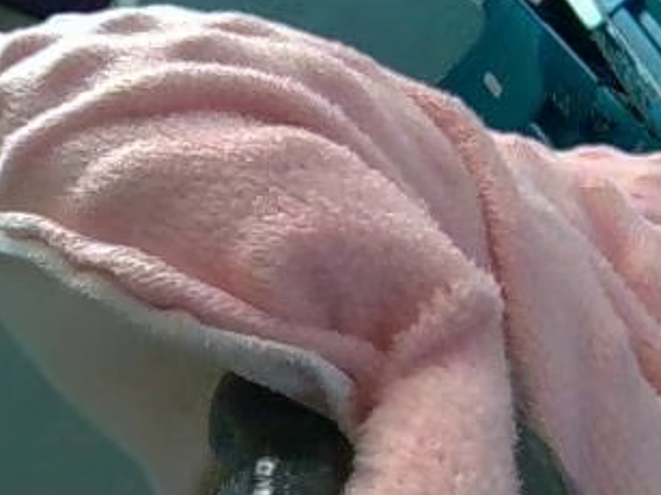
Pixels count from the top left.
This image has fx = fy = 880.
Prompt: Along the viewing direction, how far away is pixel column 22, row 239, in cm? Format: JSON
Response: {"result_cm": 9.7}

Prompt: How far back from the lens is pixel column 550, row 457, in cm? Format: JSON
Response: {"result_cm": 6.6}

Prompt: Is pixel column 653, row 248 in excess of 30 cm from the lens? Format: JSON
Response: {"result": false}

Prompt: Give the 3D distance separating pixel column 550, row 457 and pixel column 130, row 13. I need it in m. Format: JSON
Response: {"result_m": 0.096}

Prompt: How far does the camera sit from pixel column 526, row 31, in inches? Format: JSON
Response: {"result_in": 41.2}

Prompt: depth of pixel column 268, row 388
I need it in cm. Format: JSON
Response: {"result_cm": 7.7}

